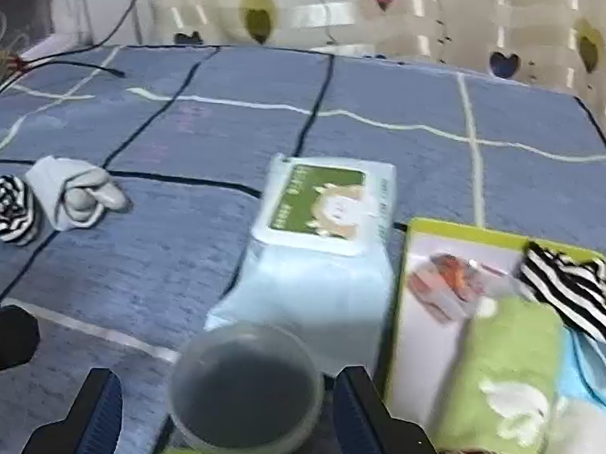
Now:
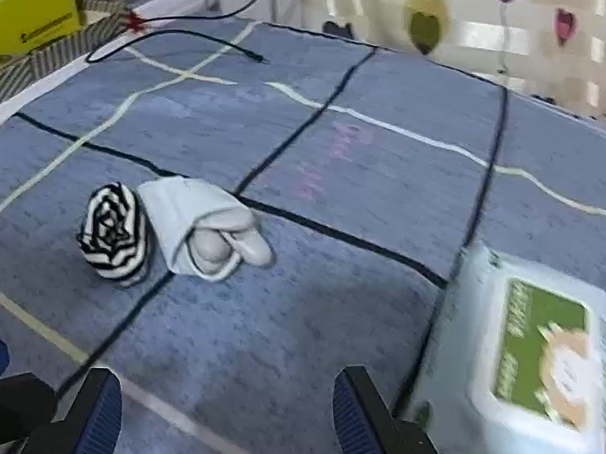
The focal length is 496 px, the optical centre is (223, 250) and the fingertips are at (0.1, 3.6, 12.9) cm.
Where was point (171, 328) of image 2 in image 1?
[57, 265]
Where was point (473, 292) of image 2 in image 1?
[267, 181]
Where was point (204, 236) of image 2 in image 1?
[73, 193]
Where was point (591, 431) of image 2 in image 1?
[363, 241]
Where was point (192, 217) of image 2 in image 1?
[62, 181]
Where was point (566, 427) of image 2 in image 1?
[335, 239]
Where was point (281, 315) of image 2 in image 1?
[138, 241]
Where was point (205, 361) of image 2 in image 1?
[83, 279]
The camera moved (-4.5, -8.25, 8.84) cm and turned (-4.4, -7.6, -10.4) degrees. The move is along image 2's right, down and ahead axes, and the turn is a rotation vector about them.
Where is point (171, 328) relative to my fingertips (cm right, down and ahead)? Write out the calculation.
Match in image 1: (57, 265)
Lens distortion: small
Without the rotation = (57, 265) rotated by (4.4, 7.6, 10.4) degrees = (130, 204)
Shift in y = 204 - 328 = -124 px
Pixels from centre = 204 - 250 = -46 px
Depth = (focal length × move down - pixels from centre × move ahead) / shift = (496 × (-8.25) - (-46) × 8.84) / (-124) = (-4092 - (-406.64)) / (-124) = -3685.36 / (-124) = 29.7 cm
Right of the camera = (x - centre x) × depth / focal length = (171 - 223) × 29.7 / 496 = -3.1 cm
Down from the camera = (y - centre y) × depth / focal length = (328 - 250) × 29.7 / 496 = 4.7 cm
From the fingertips = (right, down, depth) - fingertips = (-3.1, 4.7, 29.7) - (0.1, 3.6, 12.9) = (-3.2, 1.1, 16.8) cm
Between the fingers? no
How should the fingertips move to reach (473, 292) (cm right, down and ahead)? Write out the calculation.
Match in image 1: (267, 181)
Lens distortion: noticeable, but triangulation still works here
Without the rotation = (267, 181) rotated by (4.4, 7.6, 10.4) degrees = (351, 155)
Shift in y = 155 - 292 = -137 px
Pixels from centre = 155 - 250 = -95 px
Depth = (focal length × move down - pixels from centre × move ahead) / shift = (496 × (-8.25) - (-95) × 8.84) / (-137) = (-4092 - (-839.8)) / (-137) = -3252.2 / (-137) = 23.7 cm
Right of the camera ≈ 13.1 cm
Down from the camera ≈ 2.2 cm
From the fingertips = (right, down, depth) - fingertips = (13.1, 2.2, 23.7) - (0.1, 3.6, 12.9) = (13.0, -1.4, 10.8) cm
Between the fingers? no
